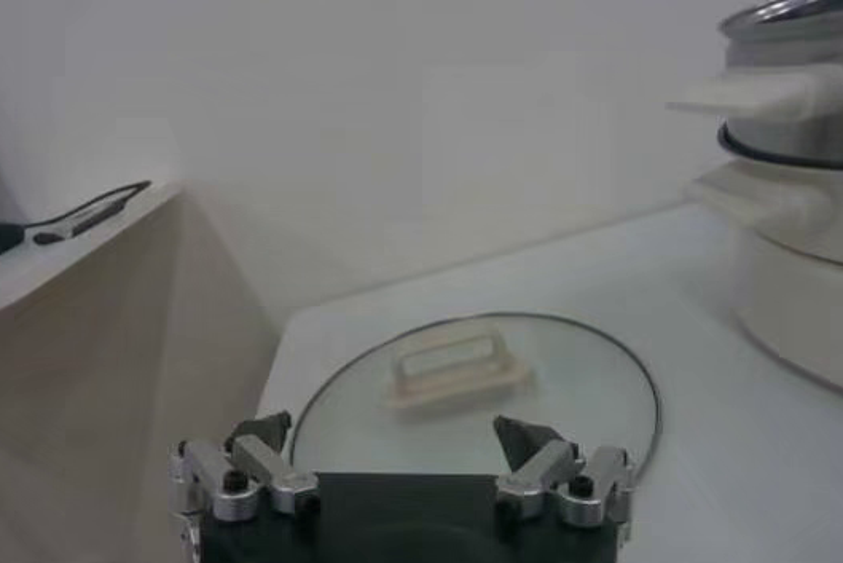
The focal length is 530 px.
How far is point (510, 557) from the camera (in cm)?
12.6
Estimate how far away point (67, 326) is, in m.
0.706
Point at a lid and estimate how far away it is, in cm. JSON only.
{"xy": [397, 417], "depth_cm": 43.1}
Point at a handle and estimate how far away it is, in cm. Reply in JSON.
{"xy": [773, 94], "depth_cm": 25.4}
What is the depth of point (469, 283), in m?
0.611
